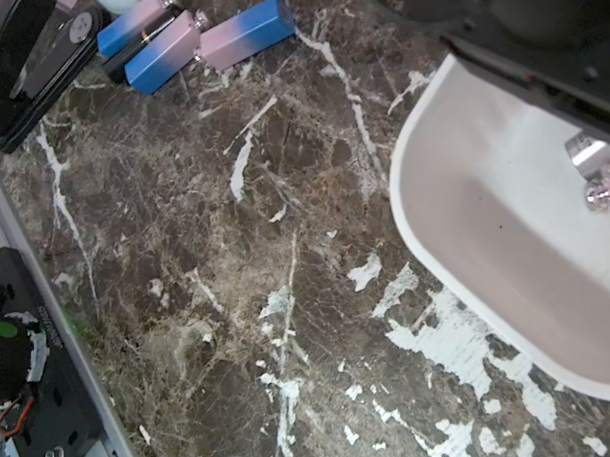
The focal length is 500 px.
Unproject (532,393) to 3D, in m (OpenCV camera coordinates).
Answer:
(0.116, 0.079, 0.232)

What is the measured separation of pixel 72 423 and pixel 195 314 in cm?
12.3

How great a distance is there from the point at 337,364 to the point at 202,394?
0.11 meters

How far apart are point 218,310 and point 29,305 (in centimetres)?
19.2

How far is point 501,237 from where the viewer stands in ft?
0.85

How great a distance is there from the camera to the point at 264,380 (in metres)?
0.33

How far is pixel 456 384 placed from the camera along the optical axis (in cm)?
25.7

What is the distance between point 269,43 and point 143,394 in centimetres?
25.3

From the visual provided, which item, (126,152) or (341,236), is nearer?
(341,236)

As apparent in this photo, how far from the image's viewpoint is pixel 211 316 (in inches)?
14.60

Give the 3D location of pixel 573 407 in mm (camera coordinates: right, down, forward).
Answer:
(132, 83, 218)

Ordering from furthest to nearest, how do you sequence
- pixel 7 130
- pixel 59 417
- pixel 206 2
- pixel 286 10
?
pixel 7 130
pixel 206 2
pixel 59 417
pixel 286 10

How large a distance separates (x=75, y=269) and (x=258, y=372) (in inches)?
8.18

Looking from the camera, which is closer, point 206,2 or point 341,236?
point 341,236

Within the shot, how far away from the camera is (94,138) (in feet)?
1.62

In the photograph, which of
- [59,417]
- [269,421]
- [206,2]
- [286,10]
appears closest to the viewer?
[269,421]

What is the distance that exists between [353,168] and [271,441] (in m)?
0.17

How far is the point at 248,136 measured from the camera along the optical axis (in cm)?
39.0

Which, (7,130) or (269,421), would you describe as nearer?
(269,421)

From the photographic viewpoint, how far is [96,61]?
518 millimetres

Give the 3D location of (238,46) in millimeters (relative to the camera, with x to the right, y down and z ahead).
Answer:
(-41, -120, 396)

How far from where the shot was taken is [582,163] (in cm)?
22.1

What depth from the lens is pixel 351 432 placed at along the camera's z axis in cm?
28.7
